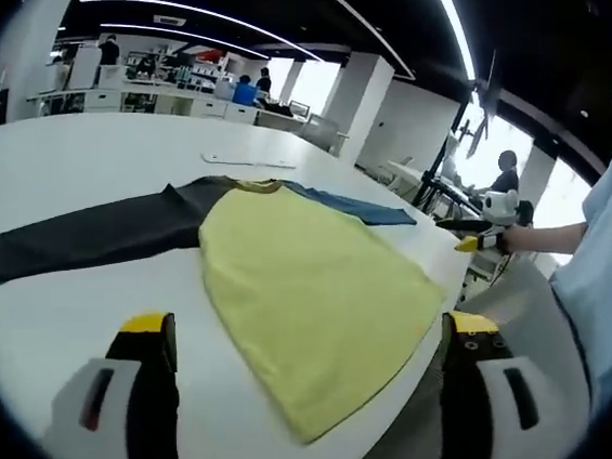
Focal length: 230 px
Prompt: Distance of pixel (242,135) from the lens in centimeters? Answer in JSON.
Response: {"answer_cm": 82.1}

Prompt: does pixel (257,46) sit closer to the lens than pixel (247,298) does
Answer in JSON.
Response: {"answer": false}

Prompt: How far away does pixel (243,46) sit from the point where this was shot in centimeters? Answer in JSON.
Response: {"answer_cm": 492.3}

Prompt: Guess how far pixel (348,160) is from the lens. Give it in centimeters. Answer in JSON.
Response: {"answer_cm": 457.2}

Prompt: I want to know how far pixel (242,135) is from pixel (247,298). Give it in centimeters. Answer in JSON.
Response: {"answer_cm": 76.7}

